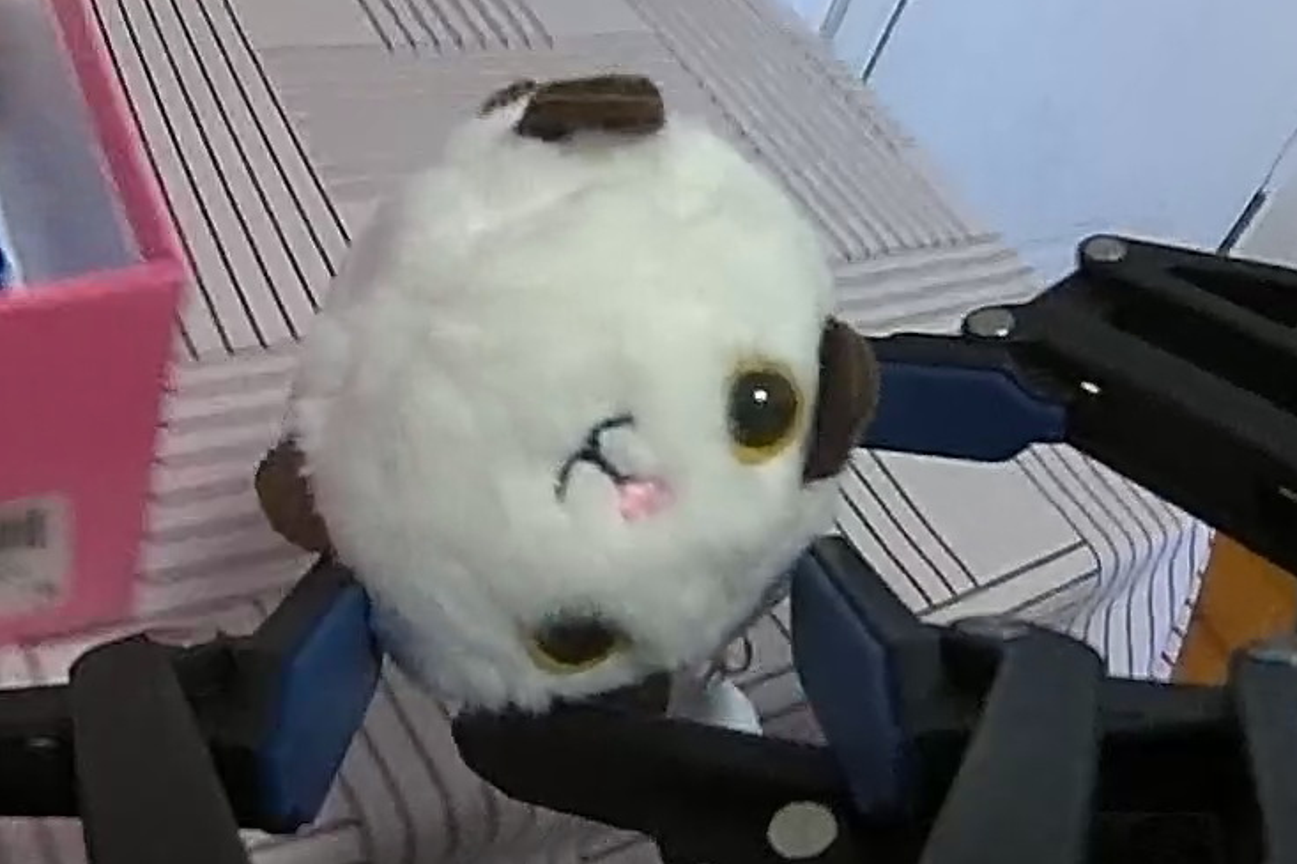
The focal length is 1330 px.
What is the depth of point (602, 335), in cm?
14.1
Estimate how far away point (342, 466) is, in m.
0.147
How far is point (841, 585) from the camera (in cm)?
13.5
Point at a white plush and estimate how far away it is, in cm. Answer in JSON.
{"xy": [567, 395], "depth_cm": 14.0}
